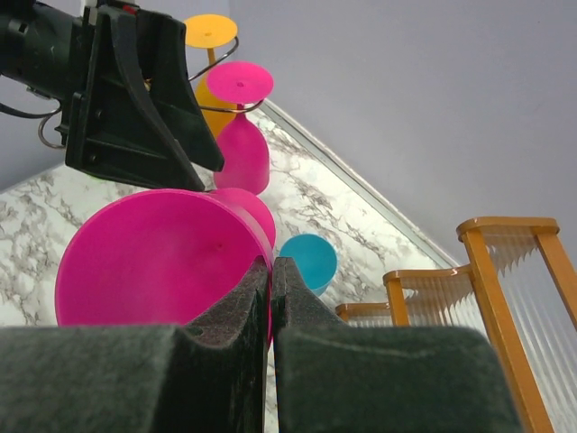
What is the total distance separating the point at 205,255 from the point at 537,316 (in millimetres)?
351

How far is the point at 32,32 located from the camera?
0.716 feet

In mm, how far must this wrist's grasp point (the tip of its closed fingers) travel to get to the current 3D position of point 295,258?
378

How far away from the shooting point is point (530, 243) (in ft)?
1.283

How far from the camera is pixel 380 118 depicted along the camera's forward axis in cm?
65.8

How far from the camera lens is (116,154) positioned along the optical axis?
0.769ft

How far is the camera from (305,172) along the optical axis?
778 millimetres

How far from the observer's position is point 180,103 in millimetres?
287

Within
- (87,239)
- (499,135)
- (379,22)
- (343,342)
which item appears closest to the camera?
(343,342)

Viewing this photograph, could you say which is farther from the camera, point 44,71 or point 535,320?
point 535,320

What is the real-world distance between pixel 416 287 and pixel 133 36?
450 millimetres

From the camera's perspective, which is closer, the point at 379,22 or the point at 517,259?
the point at 517,259

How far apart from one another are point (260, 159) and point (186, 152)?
0.179 metres

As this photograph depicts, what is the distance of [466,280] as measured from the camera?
48.6 centimetres

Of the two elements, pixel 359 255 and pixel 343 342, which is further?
pixel 359 255

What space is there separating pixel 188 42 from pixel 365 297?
0.484 m

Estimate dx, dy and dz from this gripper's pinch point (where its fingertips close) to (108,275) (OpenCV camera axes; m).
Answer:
(-0.071, 0.006, 0.001)

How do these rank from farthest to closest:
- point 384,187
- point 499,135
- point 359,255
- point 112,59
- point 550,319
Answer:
point 384,187 → point 359,255 → point 499,135 → point 550,319 → point 112,59

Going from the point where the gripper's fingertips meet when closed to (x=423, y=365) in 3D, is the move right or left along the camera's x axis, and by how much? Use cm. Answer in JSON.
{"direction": "right", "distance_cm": 1.9}

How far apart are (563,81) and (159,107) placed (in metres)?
0.454

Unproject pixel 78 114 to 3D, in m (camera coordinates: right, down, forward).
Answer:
(-0.128, -0.063, 0.213)

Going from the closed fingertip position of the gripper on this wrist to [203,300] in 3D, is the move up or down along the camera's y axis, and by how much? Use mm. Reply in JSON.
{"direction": "down", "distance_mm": 24}

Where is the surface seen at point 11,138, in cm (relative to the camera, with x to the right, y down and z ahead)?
(-53.7, -15.3, 67.5)

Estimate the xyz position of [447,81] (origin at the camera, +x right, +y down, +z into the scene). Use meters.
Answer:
(0.234, -0.202, 0.522)

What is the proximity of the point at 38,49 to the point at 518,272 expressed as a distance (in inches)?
18.91

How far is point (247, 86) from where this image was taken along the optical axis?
0.398 metres

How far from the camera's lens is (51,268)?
61.5 centimetres
